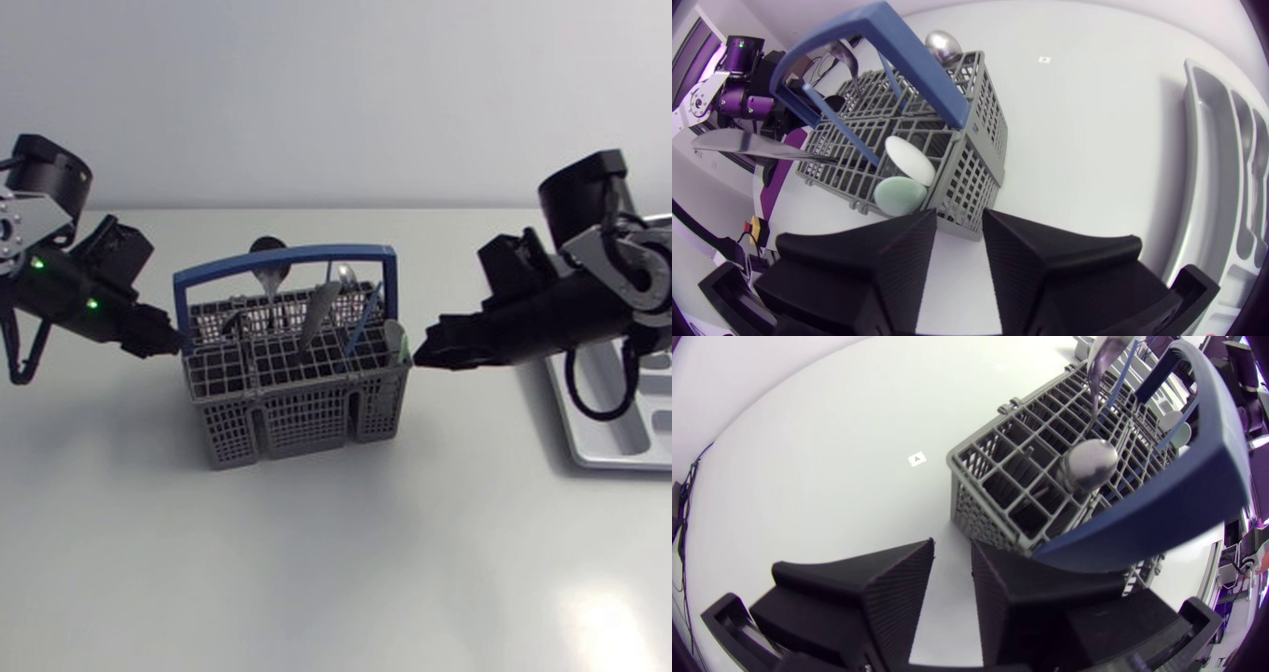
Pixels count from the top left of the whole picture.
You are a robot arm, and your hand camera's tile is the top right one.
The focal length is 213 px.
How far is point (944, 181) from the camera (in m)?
0.121
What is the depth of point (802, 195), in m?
0.394
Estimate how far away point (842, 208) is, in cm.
31.5
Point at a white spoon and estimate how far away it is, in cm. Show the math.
Position in the image: (909, 160)
Opposite edges: (886, 138), (933, 180)
Size in the image = sqrt((933 - 886)**2 + (180 - 138)**2) = 63 px
Actual size ~ 3.5 cm
Distance from the camera = focal length * actual size / size in the image = 213 * 3.5 / 63 = 11.8 cm
